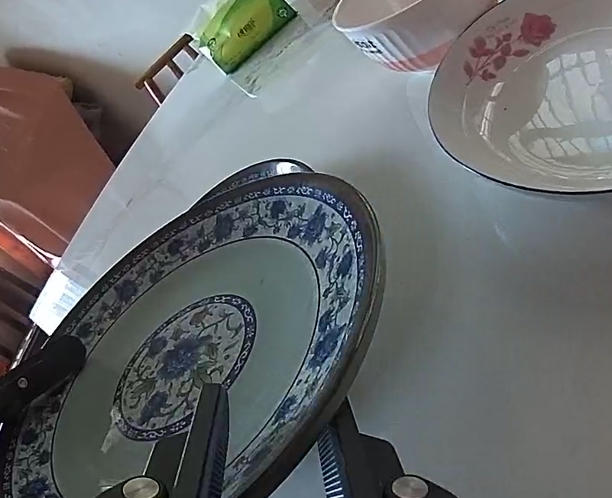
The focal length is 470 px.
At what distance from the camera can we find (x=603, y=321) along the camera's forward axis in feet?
0.42

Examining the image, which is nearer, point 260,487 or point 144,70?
point 260,487

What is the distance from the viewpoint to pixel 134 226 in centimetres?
47.7

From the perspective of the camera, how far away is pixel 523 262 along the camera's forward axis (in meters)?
0.16

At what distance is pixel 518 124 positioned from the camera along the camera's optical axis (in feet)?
0.65

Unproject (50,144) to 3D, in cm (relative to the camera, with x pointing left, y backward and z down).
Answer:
(125.3, -205.2, -54.0)

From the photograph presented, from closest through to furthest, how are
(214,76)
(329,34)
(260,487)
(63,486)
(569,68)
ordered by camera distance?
(260,487) → (63,486) → (569,68) → (329,34) → (214,76)

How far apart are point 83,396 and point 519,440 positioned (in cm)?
18.4

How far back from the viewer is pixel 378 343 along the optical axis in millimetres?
186

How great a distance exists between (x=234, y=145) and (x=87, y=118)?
2208mm

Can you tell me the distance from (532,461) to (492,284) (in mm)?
68

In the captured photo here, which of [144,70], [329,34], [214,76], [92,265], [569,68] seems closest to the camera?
[569,68]

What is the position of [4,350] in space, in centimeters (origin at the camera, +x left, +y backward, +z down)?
(186.4, -243.3, 61.2)

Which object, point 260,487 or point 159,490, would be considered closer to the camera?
point 159,490

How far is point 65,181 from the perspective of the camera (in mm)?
2109

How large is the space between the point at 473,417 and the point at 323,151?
204 millimetres

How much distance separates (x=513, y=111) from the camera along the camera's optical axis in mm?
204

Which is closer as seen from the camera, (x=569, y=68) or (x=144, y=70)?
(x=569, y=68)

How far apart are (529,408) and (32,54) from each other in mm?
2750

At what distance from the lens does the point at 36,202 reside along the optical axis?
79.68 inches

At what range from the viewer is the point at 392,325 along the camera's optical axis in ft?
0.61

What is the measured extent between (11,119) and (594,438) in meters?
2.56

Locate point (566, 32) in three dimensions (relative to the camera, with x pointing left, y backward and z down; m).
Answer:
(-0.134, -0.195, -0.111)
